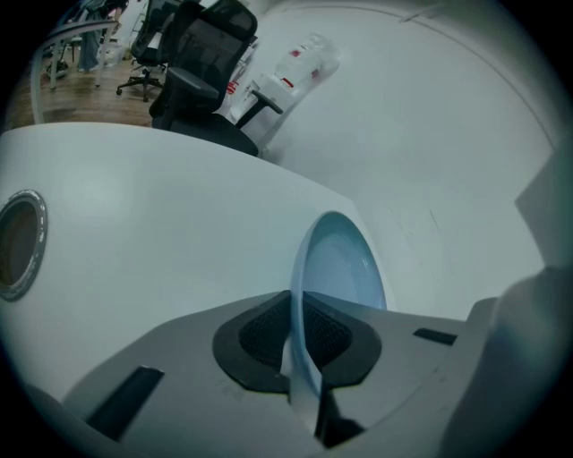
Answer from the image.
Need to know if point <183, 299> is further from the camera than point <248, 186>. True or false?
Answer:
False.
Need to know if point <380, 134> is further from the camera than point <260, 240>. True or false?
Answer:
True.
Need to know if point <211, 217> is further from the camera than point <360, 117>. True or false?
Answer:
False.
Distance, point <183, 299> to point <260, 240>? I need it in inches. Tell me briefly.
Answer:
Just about 3.1 inches.
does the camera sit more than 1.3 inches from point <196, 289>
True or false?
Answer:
True.
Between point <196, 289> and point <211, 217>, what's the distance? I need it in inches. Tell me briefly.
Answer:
~2.1 inches
